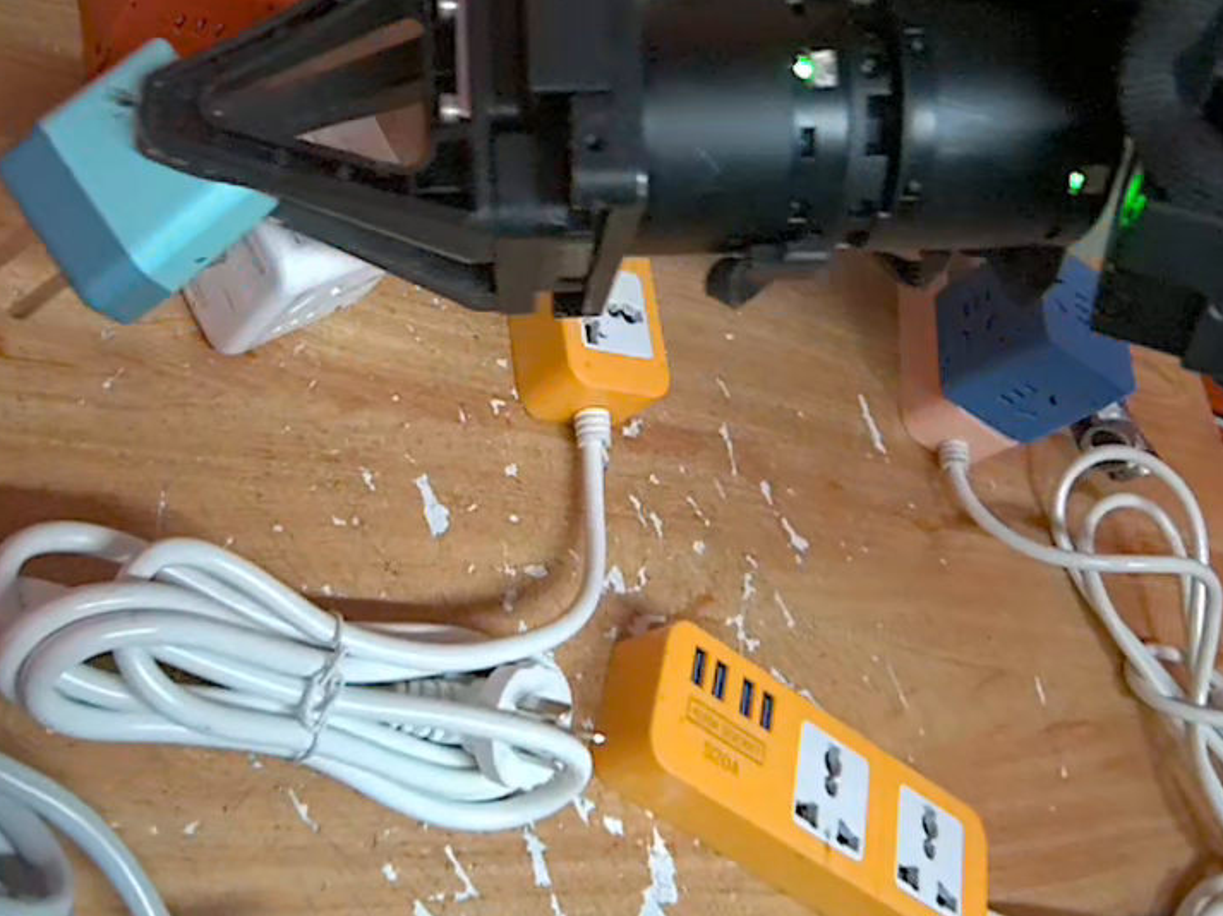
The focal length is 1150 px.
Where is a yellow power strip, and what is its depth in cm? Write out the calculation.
Location: (731, 757)
Edges: (753, 870), (848, 727)
Apparent size = √((848 - 753)² + (870 - 727)²) = 172 px
Actual size ≈ 5.7 cm
Distance = focal length × actual size / apparent size = 1150 × 5.7 / 172 = 38.1 cm
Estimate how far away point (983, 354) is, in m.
0.515
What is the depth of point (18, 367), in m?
0.321
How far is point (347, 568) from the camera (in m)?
0.357
